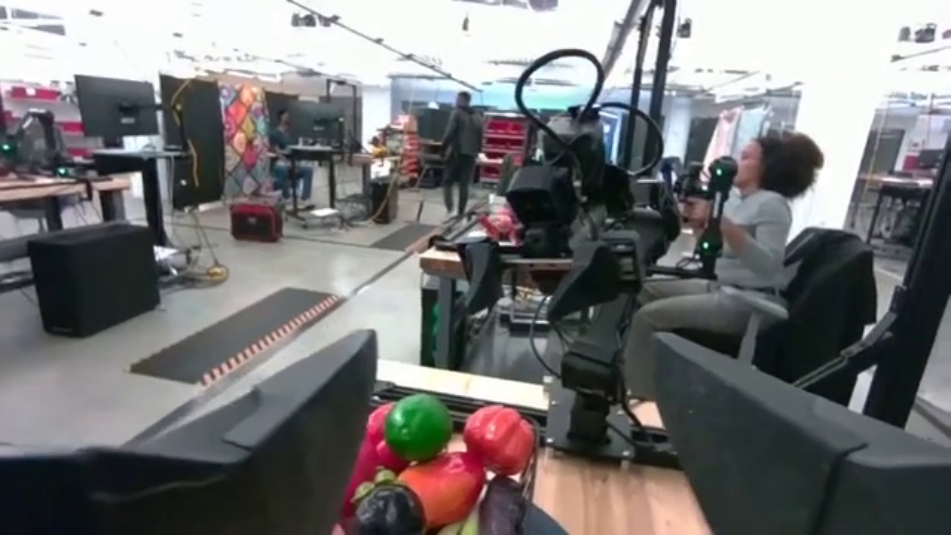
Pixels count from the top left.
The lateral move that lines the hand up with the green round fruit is 70 millimeters left.
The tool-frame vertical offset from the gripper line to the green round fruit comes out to 240 millimeters down.
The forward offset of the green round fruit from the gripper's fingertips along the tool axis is 296 millimeters.
